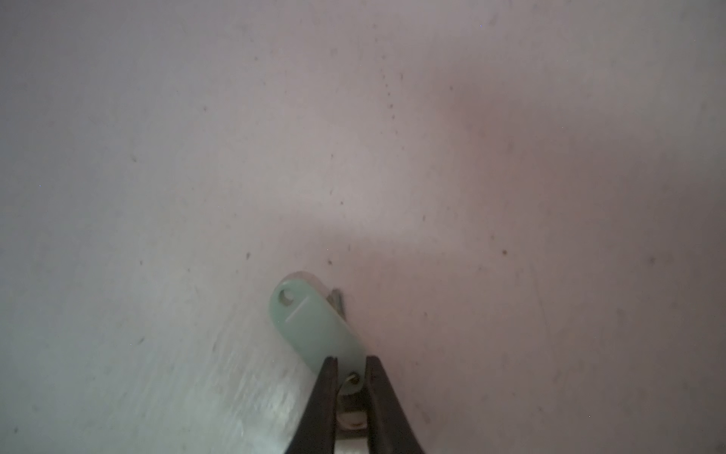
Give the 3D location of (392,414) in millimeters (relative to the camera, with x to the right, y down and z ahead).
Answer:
(11, 46, 66)

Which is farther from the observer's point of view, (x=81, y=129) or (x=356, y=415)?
(x=81, y=129)

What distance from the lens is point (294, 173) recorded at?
0.112 m

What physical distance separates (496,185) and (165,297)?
0.487 ft

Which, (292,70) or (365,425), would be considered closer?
(365,425)

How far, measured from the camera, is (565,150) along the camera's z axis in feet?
0.341

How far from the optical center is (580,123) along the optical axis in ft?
0.343

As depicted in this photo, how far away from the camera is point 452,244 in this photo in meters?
0.104

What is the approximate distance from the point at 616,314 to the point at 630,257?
0.071 ft

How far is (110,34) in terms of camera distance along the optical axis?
127 millimetres

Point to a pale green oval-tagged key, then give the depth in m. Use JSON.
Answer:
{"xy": [314, 326], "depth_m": 0.101}

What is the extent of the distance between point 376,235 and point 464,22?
98 mm

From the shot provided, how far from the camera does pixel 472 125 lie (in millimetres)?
108

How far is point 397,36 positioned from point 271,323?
0.429 feet

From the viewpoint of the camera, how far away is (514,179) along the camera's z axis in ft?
0.343

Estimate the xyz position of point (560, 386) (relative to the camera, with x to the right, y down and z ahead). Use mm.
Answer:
(81, 56, 96)

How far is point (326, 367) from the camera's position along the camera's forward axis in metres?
0.086
